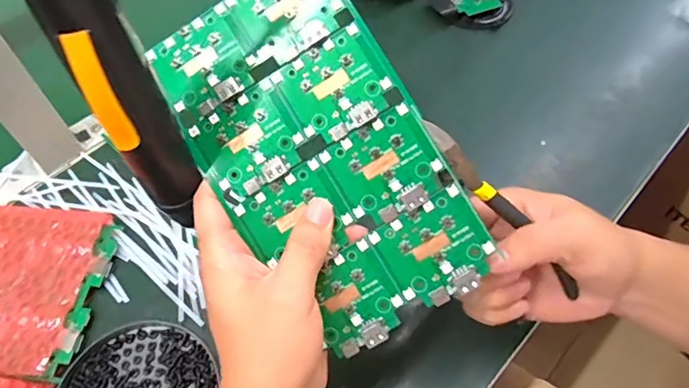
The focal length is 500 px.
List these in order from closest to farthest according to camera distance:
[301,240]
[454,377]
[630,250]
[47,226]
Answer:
[301,240]
[630,250]
[454,377]
[47,226]

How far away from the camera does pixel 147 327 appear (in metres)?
0.370

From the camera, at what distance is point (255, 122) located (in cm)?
28.7

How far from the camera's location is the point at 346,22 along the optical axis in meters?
0.284

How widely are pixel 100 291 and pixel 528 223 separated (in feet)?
1.063

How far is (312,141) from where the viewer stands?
28.5cm

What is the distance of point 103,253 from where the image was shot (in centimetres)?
40.2

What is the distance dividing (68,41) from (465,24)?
0.469 m

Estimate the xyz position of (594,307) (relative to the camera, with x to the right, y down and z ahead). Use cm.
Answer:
(16.1, 7.3, 33.1)

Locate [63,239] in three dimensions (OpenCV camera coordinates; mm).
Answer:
(-232, 37, 402)

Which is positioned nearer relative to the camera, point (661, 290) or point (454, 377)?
point (661, 290)

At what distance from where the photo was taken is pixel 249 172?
0.945 feet

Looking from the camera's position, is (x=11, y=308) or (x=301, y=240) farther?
(x=11, y=308)

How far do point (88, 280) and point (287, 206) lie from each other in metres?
0.207

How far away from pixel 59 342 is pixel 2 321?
0.051 meters

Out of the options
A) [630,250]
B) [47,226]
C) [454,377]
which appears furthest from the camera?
[47,226]

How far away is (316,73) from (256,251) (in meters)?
0.110

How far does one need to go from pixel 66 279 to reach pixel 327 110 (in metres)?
0.262

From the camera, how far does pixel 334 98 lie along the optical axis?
0.284 m

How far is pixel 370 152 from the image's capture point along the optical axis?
0.929 ft

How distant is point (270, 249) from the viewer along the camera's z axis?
29.2 cm

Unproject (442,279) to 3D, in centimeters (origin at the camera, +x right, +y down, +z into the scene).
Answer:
(5.5, 4.8, 28.3)

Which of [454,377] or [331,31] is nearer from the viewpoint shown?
[331,31]
